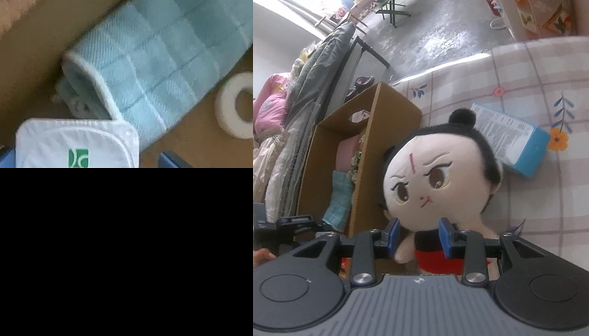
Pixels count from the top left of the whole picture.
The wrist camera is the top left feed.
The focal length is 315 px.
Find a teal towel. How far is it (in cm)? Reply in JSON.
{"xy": [164, 61], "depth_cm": 19.0}
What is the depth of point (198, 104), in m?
0.21
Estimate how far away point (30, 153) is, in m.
0.15
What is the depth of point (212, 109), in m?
0.20
